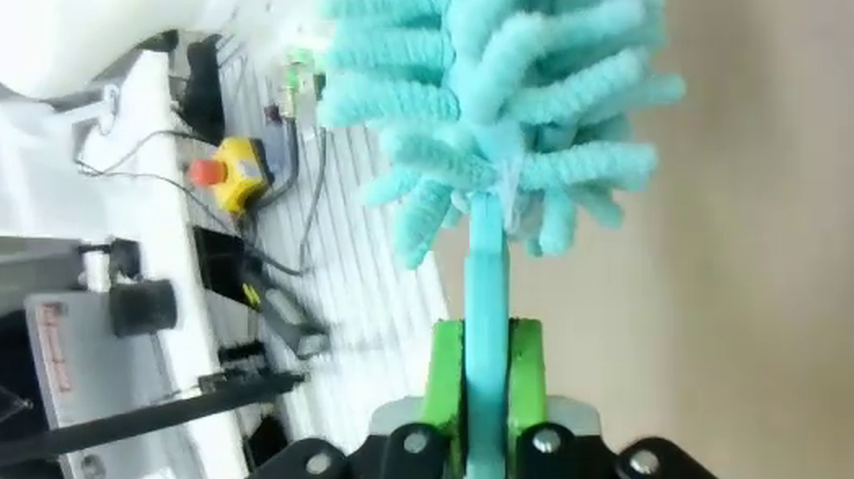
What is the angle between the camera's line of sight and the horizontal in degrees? 45
